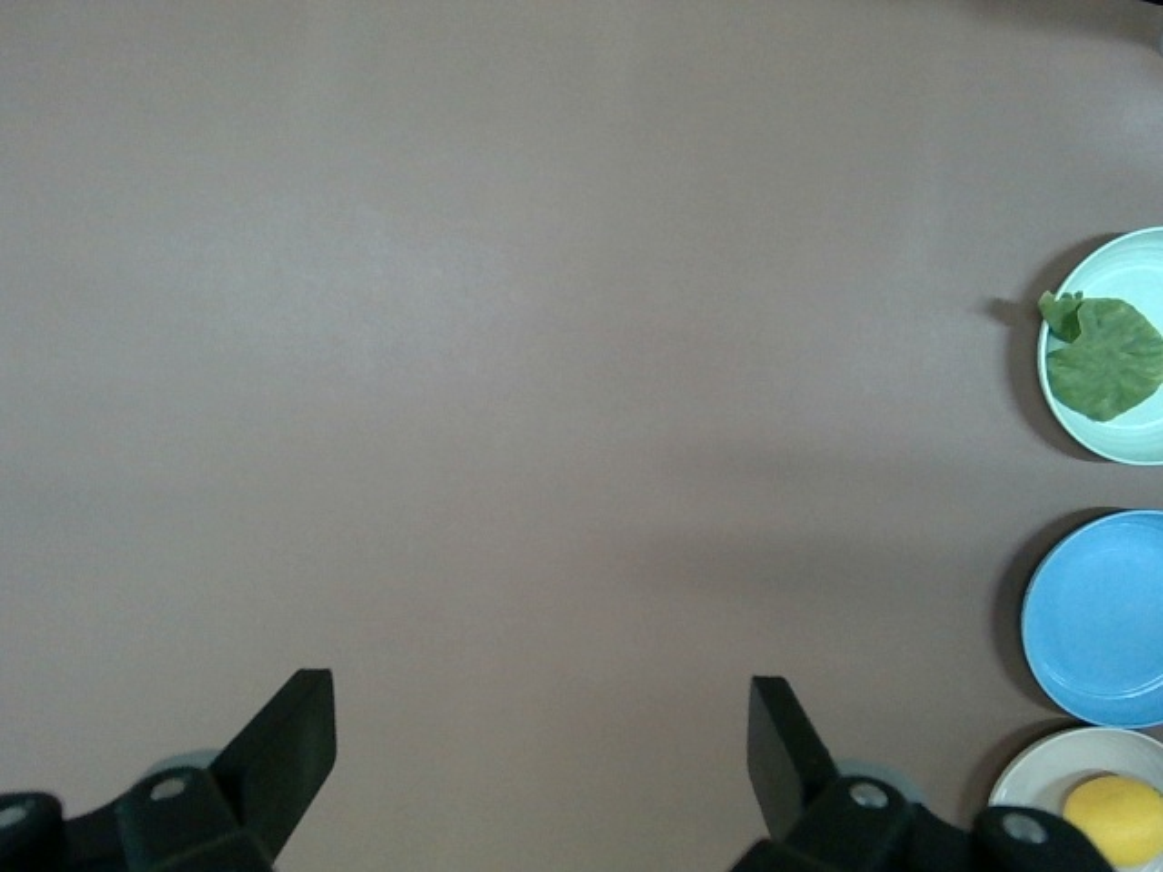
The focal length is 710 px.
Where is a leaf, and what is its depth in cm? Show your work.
Location: (1109, 371)
Endpoints: (1098, 298), (1111, 419)
Size in the image = √((1111 - 1098)² + (419 - 298)²) = 122 px
Actual size ≈ 10.6 cm
Distance = focal length × actual size / size in the image = 710 × 10.6 / 122 = 61.7 cm
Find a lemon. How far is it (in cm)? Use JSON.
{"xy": [1116, 809], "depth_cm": 63.0}
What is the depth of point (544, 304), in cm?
60.1
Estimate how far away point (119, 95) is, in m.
0.579
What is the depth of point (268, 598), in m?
0.624
